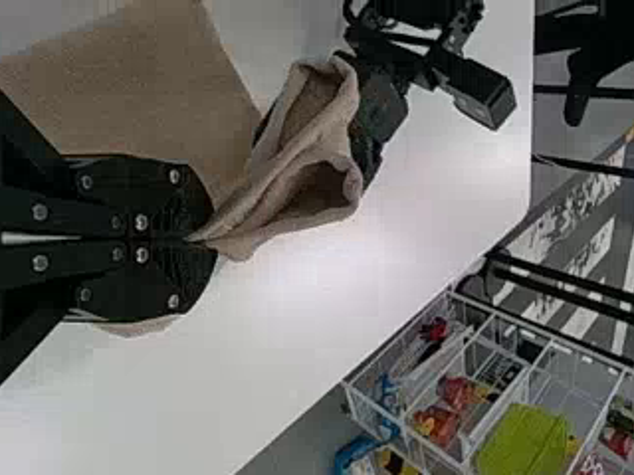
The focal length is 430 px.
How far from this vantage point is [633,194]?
13.589 feet

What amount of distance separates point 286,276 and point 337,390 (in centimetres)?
158.7

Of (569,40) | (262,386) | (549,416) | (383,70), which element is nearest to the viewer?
(383,70)

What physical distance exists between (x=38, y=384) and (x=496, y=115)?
418 millimetres

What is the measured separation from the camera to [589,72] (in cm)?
179.0

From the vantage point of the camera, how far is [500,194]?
74.3 cm

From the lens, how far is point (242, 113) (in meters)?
0.398

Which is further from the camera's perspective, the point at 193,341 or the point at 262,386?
the point at 262,386

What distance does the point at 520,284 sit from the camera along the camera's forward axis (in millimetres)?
2432

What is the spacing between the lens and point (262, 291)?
0.469 meters

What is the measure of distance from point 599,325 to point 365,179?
5430mm

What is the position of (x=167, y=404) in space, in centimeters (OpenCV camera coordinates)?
(-14.4, 16.3, 43.4)

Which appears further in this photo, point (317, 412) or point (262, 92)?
point (317, 412)

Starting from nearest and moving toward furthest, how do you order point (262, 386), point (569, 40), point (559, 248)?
1. point (262, 386)
2. point (569, 40)
3. point (559, 248)

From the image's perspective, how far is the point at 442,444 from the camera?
1.631 m

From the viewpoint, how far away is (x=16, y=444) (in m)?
0.360

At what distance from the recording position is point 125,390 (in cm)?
40.4

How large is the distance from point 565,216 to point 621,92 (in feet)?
5.689

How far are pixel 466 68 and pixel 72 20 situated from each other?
285mm

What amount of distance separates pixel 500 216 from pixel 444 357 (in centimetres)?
151.8

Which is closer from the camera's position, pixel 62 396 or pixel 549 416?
pixel 62 396

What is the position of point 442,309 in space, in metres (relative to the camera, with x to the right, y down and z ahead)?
(0.632, 0.363, 2.105)

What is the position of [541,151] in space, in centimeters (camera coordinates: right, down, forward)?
(141.8, -54.4, 257.3)
